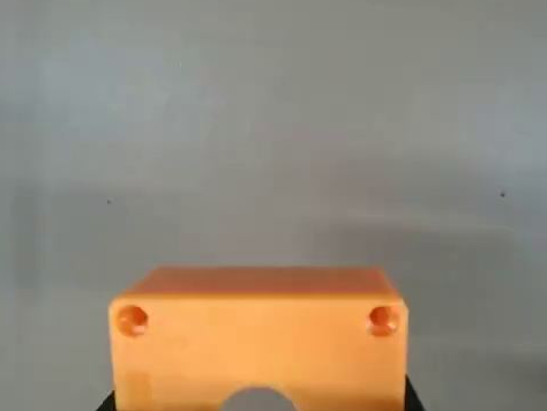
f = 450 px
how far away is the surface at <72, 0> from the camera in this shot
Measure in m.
Approximately 0.330 meters.
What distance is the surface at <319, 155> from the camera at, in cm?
The camera is 33.9 centimeters from the surface at <319, 155>.
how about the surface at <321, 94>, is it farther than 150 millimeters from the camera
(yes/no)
Yes.
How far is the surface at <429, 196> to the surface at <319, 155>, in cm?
It's about 9.1 centimeters.
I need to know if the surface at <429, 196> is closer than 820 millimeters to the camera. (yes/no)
Yes.
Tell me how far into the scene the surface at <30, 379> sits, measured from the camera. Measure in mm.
372 millimeters.
